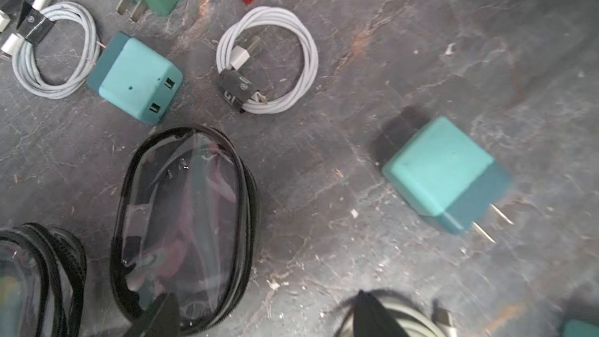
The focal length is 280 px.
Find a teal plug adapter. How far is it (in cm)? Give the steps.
Pixel: (445, 174)
Edge pixels: (426, 216), (487, 153)
Size in the image = sqrt((487 - 426)^2 + (216 - 153)^2) = 88 px
Physical size ≈ 4.3 cm
Distance = focal length * physical size / size in the image = 280 * 4.3 / 88 = 13.7 cm
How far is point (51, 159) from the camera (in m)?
0.207
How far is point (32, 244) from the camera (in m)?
0.163
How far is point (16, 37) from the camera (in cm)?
20.9
